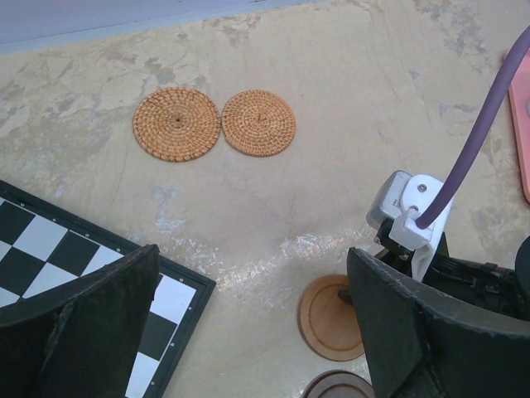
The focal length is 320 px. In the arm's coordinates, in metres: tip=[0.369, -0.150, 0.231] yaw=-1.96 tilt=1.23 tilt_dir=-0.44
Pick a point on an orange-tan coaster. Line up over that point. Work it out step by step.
Orange-tan coaster: at (328, 323)
Spot straight below the gripper: (235, 300)
Error right in the image: about 0.101 m
Error up in the image: about -0.023 m
Image right, in the arm's axes = (cos(yaw), sin(yaw)) = (cos(-1.96), sin(-1.96)) = (-0.379, -0.925)
Image up, in the arm's axes = (-sin(yaw), cos(yaw)) = (0.925, -0.379)
Move = error right * image right + error up * image up = 0.101 * (-0.379, -0.925) + (-0.023) * (0.925, -0.379) = (-0.060, -0.085) m
Goal = tip + move = (0.369, -0.150) + (-0.060, -0.085) = (0.309, -0.235) m
Length of the move = sqrt((-0.060)^2 + (-0.085)^2) = 0.104 m
Lined up to begin with (within 0.02 m)? 0.104 >= 0.02, so no
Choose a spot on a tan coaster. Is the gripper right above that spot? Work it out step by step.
Tan coaster: at (177, 120)
Spot straight below the gripper: (235, 300)
Error right in the image: about -0.079 m
Error up in the image: about 0.214 m
Image right, in the arm's axes = (cos(yaw), sin(yaw)) = (cos(-1.96), sin(-1.96)) = (-0.379, -0.925)
Image up, in the arm's axes = (-sin(yaw), cos(yaw)) = (0.925, -0.379)
Move = error right * image right + error up * image up = -0.079 * (-0.379, -0.925) + 0.214 * (0.925, -0.379) = (0.228, -0.008) m
Goal = tip + move = (0.369, -0.150) + (0.228, -0.008) = (0.597, -0.158) m
Length of the move = sqrt(0.228^2 + (-0.008)^2) = 0.228 m
Lined up (within 0.02 m)? 0.228 >= 0.02, so no
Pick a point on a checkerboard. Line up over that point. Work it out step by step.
Checkerboard: at (50, 248)
Spot straight below the gripper: (235, 300)
Error right in the image: about -0.183 m
Error up in the image: about 0.045 m
Image right, in the arm's axes = (cos(yaw), sin(yaw)) = (cos(-1.96), sin(-1.96)) = (-0.379, -0.925)
Image up, in the arm's axes = (-sin(yaw), cos(yaw)) = (0.925, -0.379)
Move = error right * image right + error up * image up = -0.183 * (-0.379, -0.925) + 0.045 * (0.925, -0.379) = (0.111, 0.152) m
Goal = tip + move = (0.369, -0.150) + (0.111, 0.152) = (0.480, 0.002) m
Length of the move = sqrt(0.111^2 + 0.152^2) = 0.188 m
Lined up to begin with (within 0.02 m)? 0.188 >= 0.02, so no
